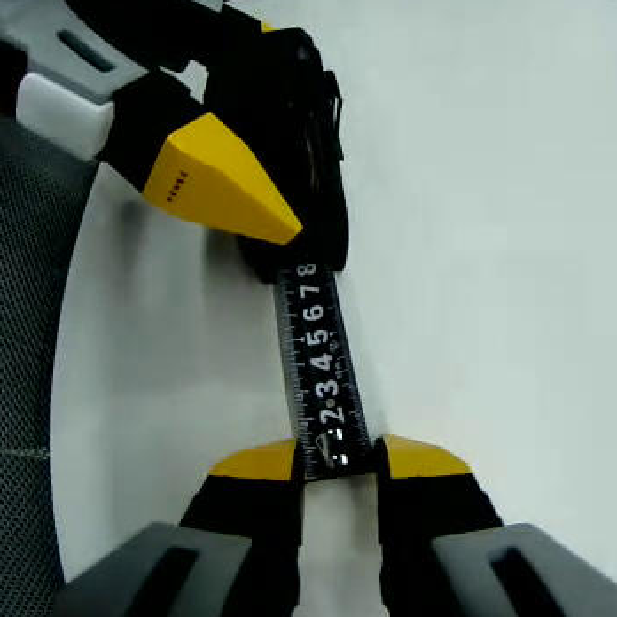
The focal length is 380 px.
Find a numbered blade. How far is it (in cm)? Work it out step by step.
Location: (314, 350)
Edges: (286, 376), (351, 365)
Apparent span = √((351 - 286)² + (376 - 365)²) = 66 px
True span ≈ 2.4 cm
Depth = focal length × true span / apparent span = 380 × 2.4 / 66 = 13.8 cm
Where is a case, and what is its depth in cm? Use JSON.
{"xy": [296, 124], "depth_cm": 11.6}
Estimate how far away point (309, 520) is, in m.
0.112
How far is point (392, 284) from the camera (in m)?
0.159
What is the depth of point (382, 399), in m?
0.134
